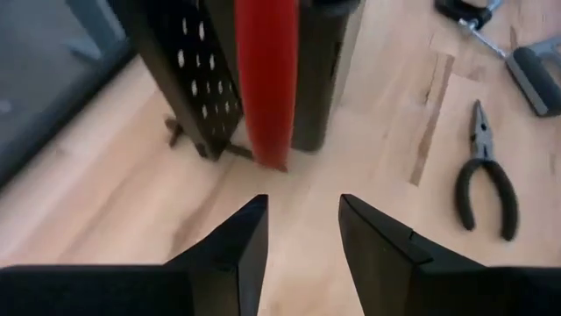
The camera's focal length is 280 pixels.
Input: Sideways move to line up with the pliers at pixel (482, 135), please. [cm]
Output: 19.7 centimetres to the right
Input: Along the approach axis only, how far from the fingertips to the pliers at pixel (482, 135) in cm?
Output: roughly 18.9 centimetres
